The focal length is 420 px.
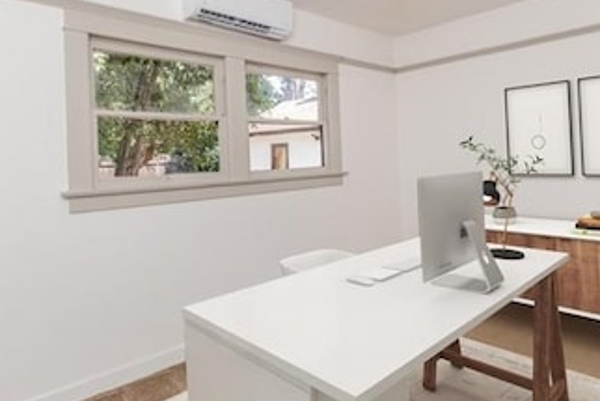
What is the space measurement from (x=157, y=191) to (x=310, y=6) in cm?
196

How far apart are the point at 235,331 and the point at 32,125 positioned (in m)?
1.79

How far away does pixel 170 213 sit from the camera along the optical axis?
2.95 m

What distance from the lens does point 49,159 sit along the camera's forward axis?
2455mm

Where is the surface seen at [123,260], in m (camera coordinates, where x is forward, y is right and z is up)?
(2.76, -1.08, -0.34)

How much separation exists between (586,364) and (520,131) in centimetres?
184

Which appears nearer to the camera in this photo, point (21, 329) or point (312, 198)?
point (21, 329)

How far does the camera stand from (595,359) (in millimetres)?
2723

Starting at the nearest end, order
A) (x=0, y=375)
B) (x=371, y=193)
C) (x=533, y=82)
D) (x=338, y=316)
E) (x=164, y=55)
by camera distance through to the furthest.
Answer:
(x=338, y=316) → (x=0, y=375) → (x=164, y=55) → (x=533, y=82) → (x=371, y=193)

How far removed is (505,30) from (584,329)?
2463 mm

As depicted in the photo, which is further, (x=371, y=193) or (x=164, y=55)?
(x=371, y=193)

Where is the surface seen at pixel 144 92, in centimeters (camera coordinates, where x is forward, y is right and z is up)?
(285, -104, 76)

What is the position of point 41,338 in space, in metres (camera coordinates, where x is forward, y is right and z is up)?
(2.51, -1.40, -0.72)

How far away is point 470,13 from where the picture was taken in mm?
3612

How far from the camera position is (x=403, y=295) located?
5.55 ft

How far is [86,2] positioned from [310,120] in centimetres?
201

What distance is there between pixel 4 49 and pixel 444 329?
2.52 metres

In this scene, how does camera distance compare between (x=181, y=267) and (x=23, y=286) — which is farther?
(x=181, y=267)

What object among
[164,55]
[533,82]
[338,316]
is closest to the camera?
[338,316]

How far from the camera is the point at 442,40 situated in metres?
3.92

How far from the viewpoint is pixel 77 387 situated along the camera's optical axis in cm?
264

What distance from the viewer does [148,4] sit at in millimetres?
2655

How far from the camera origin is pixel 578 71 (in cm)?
315
